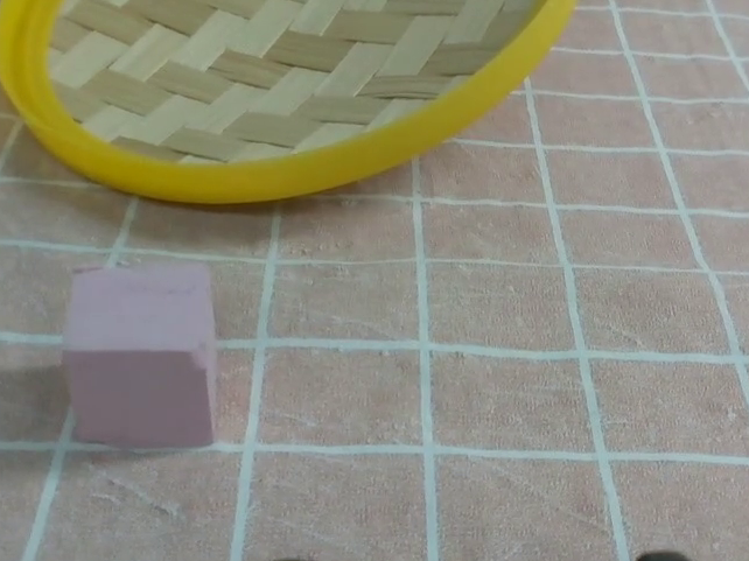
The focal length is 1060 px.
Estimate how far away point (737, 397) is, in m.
0.311
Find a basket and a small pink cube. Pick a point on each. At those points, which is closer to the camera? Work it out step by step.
Basket: at (240, 61), depth ~ 40.8 cm
Small pink cube: at (142, 332), depth ~ 26.3 cm
Compare the depths: 26.3 < 40.8
Closer to the camera: small pink cube
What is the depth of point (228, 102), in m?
0.393
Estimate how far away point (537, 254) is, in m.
0.355
